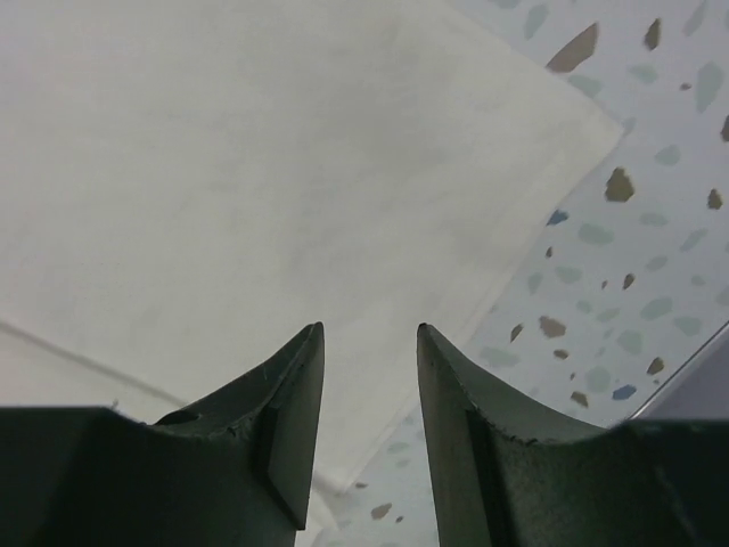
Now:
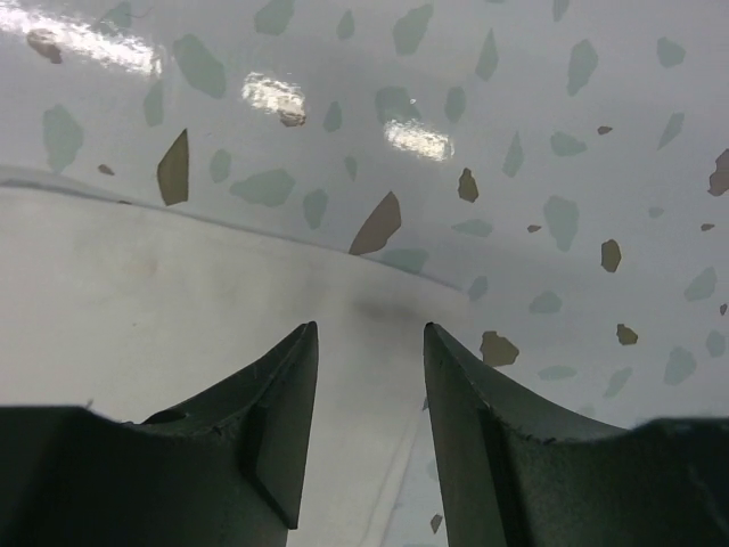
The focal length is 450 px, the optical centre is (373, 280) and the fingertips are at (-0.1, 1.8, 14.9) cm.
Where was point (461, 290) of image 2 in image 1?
[619, 121]
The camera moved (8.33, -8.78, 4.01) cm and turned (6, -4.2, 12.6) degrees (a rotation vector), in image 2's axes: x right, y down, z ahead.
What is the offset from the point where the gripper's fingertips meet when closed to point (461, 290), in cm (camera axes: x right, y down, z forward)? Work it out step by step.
Same point in image 1: (619, 121)
Lens distortion: small
With the camera's turn undone = (619, 121) rotated by (-6, 4.2, -12.6) degrees = (617, 114)
Disparity in y = 114 - 290 = -176 px
Pixels from centre = 114 - 280 = -166 px
Depth = (focal length * move down - pixels from centre * move ahead) / disparity = (450 * (-8.78) - (-166) * 4.01) / (-176) = (-3951 - (-665.66)) / (-176) = -3285.34 / (-176) = 18.7 cm
Right of the camera = (x - centre x) * depth / focal length = (461 - 373) * 18.7 / 450 = 3.7 cm
Down from the camera = (y - centre y) * depth / focal length = (290 - 280) * 18.7 / 450 = 0.4 cm
From the fingertips = (right, down, depth) - fingertips = (3.7, 0.4, 18.7) - (-0.1, 1.8, 14.9) = (3.8, -1.4, 3.8) cm
If I closed now, would that point be between the fingertips? no
